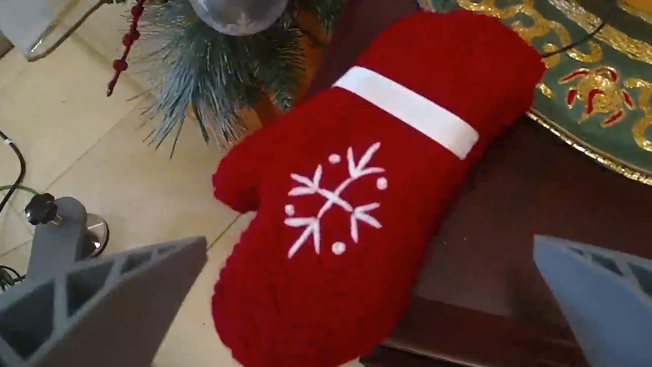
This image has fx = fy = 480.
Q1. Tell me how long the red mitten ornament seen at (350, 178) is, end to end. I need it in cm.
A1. around 12.3 cm

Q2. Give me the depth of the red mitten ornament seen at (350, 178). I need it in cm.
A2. around 13.9 cm

